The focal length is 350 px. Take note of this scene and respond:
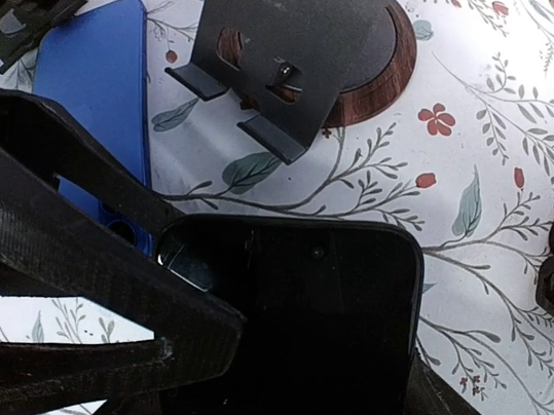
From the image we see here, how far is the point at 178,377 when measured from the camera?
0.064 meters

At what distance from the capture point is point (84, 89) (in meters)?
0.150

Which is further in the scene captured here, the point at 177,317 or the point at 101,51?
the point at 101,51

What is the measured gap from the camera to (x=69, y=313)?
140mm

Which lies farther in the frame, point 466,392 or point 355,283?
point 466,392

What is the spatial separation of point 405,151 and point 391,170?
1.1 cm

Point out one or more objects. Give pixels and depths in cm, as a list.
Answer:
- black phone (297, 332): 8.7 cm
- phone stand (297, 53): 11.4 cm

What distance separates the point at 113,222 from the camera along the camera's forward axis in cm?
13.6

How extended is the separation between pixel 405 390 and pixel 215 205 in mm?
99

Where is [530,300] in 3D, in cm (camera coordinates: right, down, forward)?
(11.5, 4.2, 12.6)

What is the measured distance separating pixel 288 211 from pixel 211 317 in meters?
0.082

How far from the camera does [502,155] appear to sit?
13.7 cm

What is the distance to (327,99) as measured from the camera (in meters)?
0.116

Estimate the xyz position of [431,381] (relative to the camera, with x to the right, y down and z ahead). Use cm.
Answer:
(4.0, 4.5, 7.7)

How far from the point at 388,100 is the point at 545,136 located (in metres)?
0.087

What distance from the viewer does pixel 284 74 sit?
127 mm

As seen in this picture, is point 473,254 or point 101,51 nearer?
point 473,254

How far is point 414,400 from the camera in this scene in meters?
0.082
